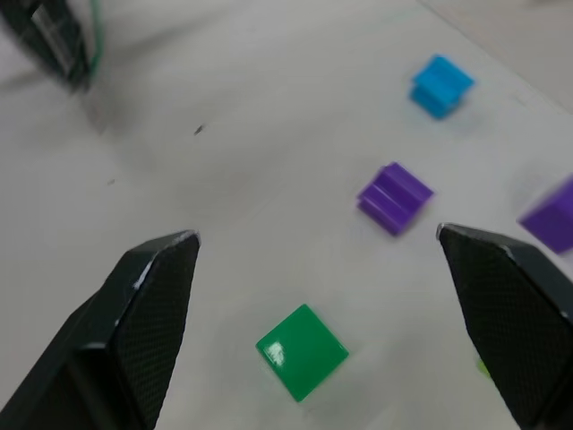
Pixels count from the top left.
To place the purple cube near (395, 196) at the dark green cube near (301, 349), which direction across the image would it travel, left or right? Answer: left
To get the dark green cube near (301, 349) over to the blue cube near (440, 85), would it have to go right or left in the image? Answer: right
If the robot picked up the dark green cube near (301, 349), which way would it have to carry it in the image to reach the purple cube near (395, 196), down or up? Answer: up
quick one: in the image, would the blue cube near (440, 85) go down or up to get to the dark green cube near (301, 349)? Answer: down
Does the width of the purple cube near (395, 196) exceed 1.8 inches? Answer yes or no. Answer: no
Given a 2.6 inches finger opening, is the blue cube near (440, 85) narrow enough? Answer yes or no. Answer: yes
